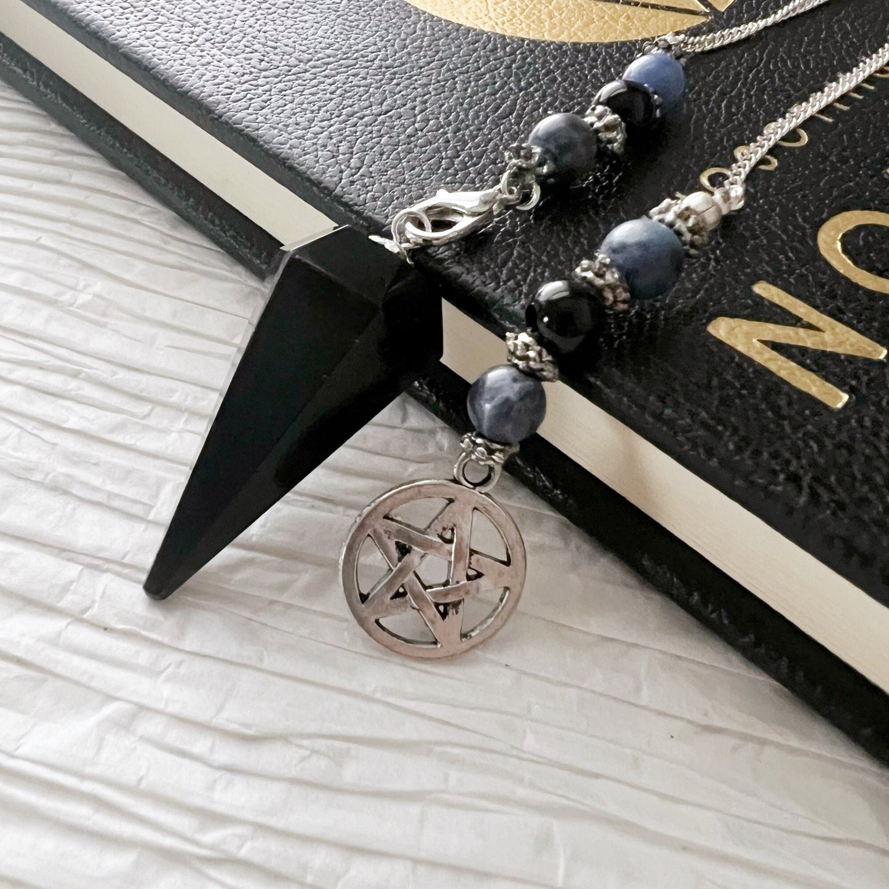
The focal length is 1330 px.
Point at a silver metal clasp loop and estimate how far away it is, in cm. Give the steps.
Position in the image: (467, 207)
Endpoints: (385, 246), (536, 173)
Size in the image = √((536 − 385)² + (246 − 173)²) = 168 px
True size ≈ 1.7 cm
Depth = focal length × true size / size in the image = 1330 × 1.7 / 168 = 13.5 cm
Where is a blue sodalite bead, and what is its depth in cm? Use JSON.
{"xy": [645, 256], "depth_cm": 12.8}
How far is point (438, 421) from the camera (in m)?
0.153
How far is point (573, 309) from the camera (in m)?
0.125
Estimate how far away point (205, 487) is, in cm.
13.1
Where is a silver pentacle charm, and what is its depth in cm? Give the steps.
Position in the image: (432, 568)
Endpoints: (347, 600), (519, 534)
Size in the image = √((519 − 347)² + (600 − 534)²) = 184 px
True size ≈ 1.8 cm
Depth = focal length × true size / size in the image = 1330 × 1.8 / 184 = 13.0 cm
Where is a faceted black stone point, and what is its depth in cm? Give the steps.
Position in the image: (302, 387)
Endpoints: (150, 595), (398, 257)
Size in the image = √((398 − 150)² + (595 − 257)²) = 419 px
True size ≈ 4.1 cm
Depth = focal length × true size / size in the image = 1330 × 4.1 / 419 = 13.0 cm
